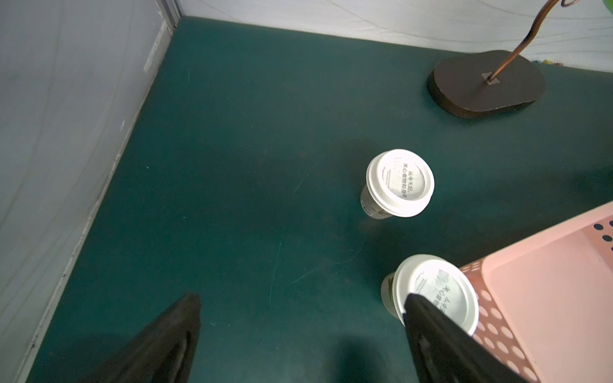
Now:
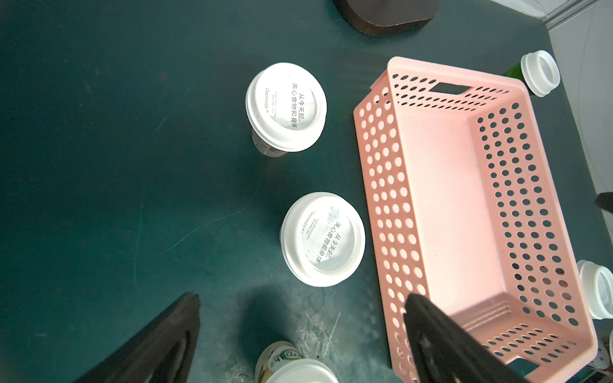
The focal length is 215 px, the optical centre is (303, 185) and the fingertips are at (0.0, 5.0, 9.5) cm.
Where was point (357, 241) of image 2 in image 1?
[470, 310]
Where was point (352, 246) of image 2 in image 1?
[464, 313]
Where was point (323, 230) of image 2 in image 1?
[431, 291]
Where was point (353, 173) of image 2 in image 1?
[452, 241]
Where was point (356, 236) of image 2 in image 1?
[468, 305]
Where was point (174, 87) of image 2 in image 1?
[308, 162]
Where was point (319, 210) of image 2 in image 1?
[427, 271]
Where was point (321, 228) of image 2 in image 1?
[430, 289]
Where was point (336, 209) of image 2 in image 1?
[445, 273]
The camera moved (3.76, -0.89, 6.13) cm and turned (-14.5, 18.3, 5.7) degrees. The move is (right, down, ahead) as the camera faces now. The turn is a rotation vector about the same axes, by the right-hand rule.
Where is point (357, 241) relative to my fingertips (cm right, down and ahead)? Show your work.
Match in image 1: (470, 310)
Lens distortion: small, but non-square pixels can throw off triangulation
Estimated depth ~ 18.0 cm
Right of the camera ~ 4.5 cm
Down from the camera ~ 4.4 cm
From the fingertips = (right, down, depth) - fingertips = (4.5, 4.4, 18.0) - (0.0, 5.0, 9.5) = (4.5, -0.6, 8.5) cm
Between the fingers? no
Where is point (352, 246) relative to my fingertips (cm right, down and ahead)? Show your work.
Match in image 1: (464, 313)
Lens distortion: small, but non-square pixels can throw off triangulation
Estimated depth ~ 17.8 cm
Right of the camera ~ 4.1 cm
Down from the camera ~ 4.7 cm
From the fingertips = (right, down, depth) - fingertips = (4.1, 4.7, 17.8) - (0.0, 5.0, 9.5) = (4.1, -0.3, 8.3) cm
Between the fingers? no
